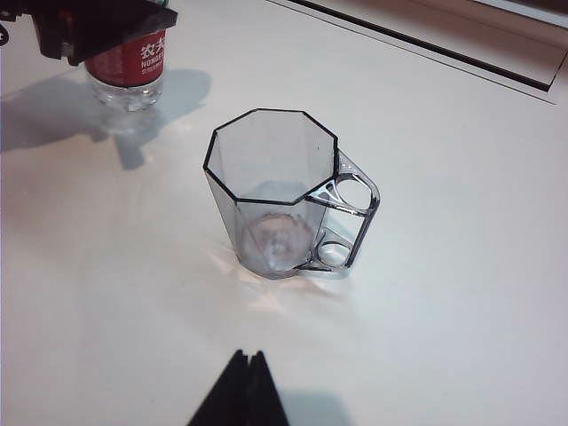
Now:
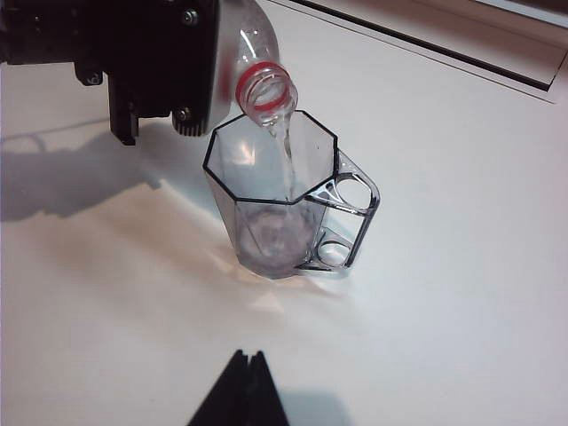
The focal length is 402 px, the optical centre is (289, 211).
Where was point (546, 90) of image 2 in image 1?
[546, 90]
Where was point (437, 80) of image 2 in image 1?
[437, 80]
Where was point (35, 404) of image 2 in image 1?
[35, 405]
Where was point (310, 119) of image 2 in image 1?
[310, 119]
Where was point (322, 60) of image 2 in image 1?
[322, 60]
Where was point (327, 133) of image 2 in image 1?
[327, 133]
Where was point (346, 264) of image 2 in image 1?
[346, 265]
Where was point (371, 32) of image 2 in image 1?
[370, 32]
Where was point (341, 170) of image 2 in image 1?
[341, 171]
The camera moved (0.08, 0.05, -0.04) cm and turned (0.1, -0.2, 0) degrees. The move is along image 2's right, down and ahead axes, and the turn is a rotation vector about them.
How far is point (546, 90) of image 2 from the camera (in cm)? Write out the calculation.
Same point in image 1: (546, 90)
Lens distortion: small
Corrected for the turn = (546, 90) rotated by (-0.1, 0.2, 0) degrees = (548, 90)
Disparity in x = 548 - 546 = 2 px, too small to triangulate
Estimated depth ≈ 42.9 cm
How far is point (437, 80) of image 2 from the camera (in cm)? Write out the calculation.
Same point in image 1: (437, 80)
Lens distortion: small
Corrected for the turn = (437, 80) rotated by (-0.1, 0.2, 0) degrees = (439, 81)
Disparity in x = 439 - 437 = 2 px, too small to triangulate
Estimated depth ≈ 43.9 cm
